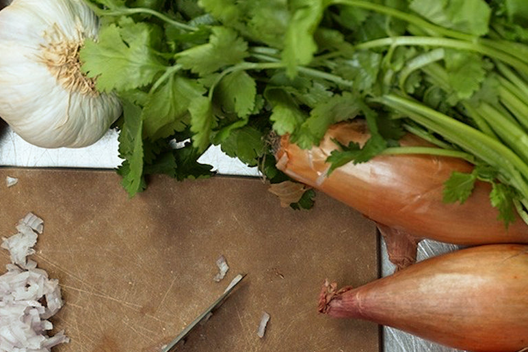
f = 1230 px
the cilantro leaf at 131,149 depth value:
19 in
